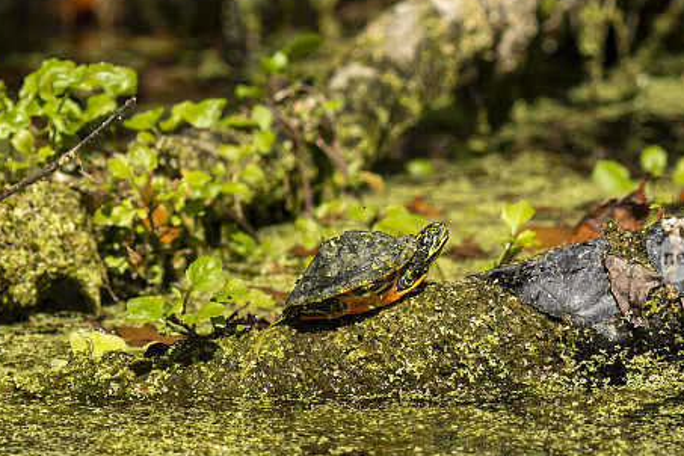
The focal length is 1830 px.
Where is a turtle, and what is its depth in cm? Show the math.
Location: (363, 272)
Endpoints: (283, 310), (449, 236)
Size in pixels = sqrt((449 - 283)^2 + (310 - 236)^2) = 182 px
Physical size: about 13.0 cm
Depth = focal length * physical size / size in pixels = 1830 * 13.0 / 182 = 130.7 cm
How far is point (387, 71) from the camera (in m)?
1.93
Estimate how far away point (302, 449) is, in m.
1.21
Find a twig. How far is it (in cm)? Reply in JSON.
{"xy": [33, 175], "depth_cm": 138.0}
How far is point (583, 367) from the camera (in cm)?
131.0
